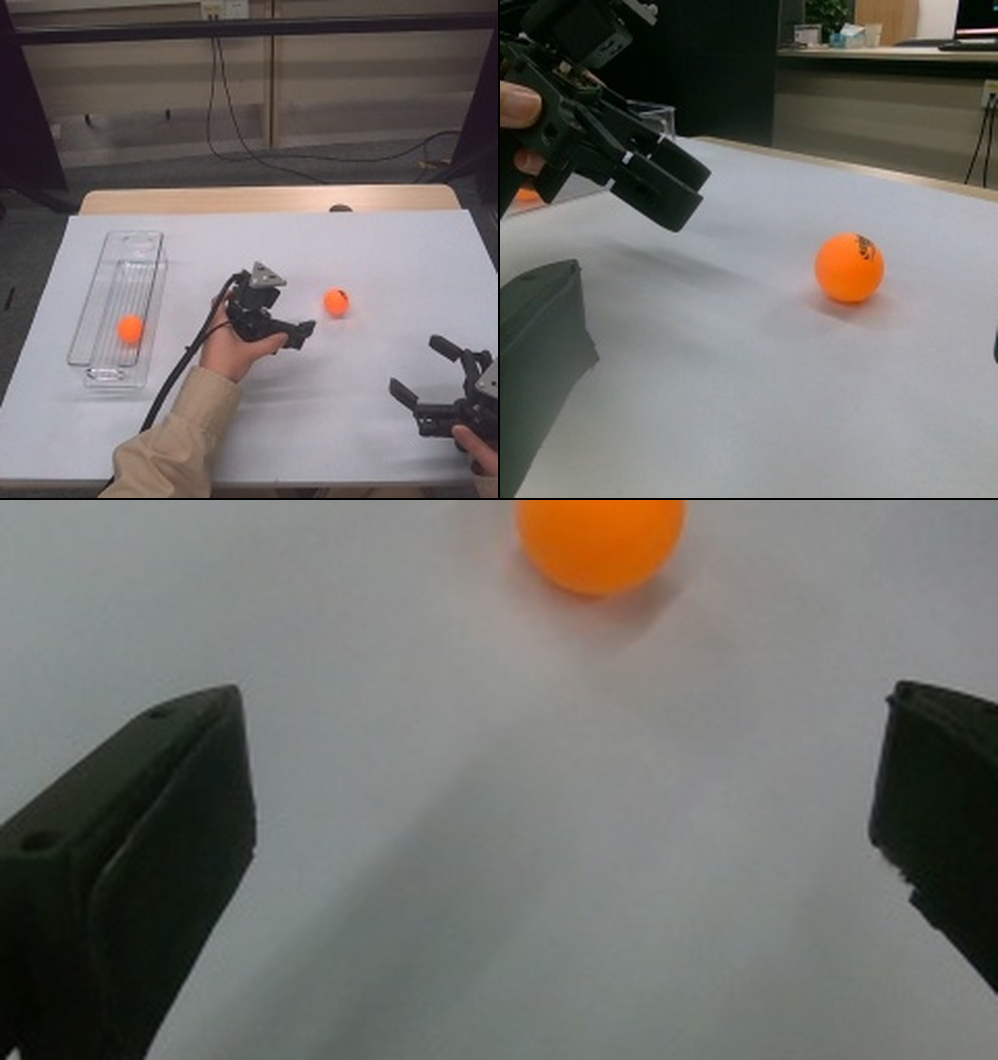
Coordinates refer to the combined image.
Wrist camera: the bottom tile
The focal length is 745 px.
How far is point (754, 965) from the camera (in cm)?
14.5
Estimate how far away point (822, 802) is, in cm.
16.7
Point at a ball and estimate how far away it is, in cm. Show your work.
Position in the image: (603, 509)
Edge pixels: (518, 512), (684, 512)
Span in the image = 684 - 518 = 166 px
True span: about 3.8 cm
Distance from the camera = focal length * true span / span in the image = 745 * 3.8 / 166 = 17.1 cm
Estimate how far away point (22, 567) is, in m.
0.173
